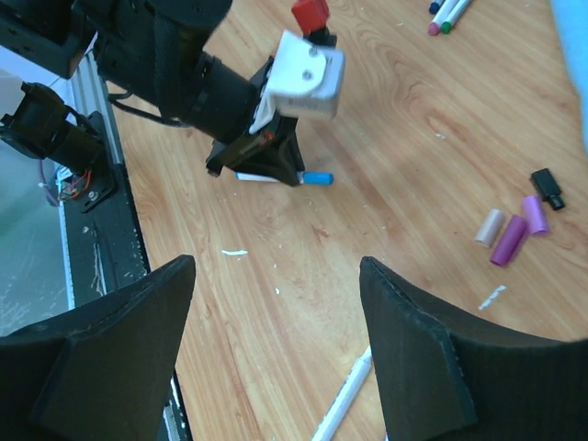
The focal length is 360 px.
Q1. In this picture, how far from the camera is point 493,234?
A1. 11.2 inches

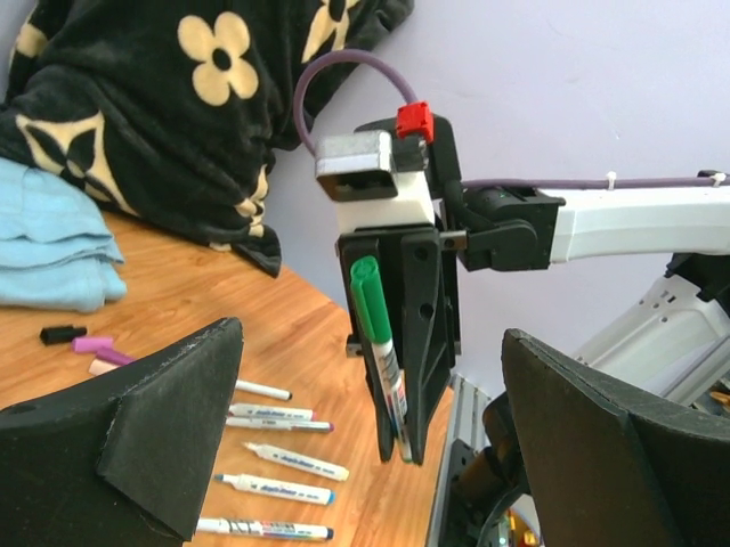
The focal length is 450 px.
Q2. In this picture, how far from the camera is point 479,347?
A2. 31.7 inches

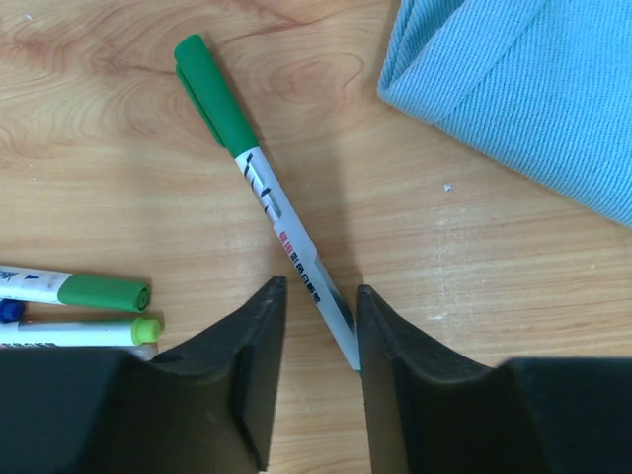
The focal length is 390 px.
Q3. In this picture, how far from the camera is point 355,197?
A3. 5.8 inches

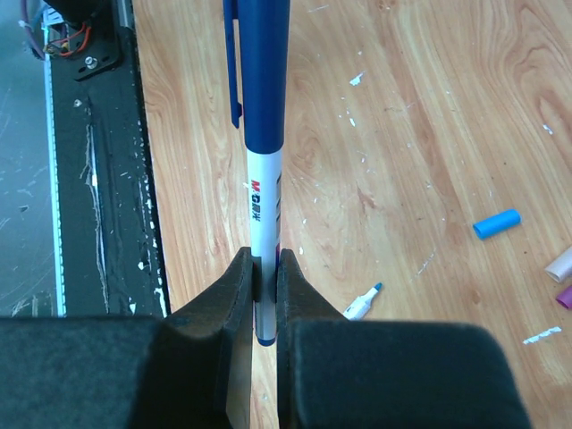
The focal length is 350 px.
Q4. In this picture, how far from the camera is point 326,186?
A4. 12.3 inches

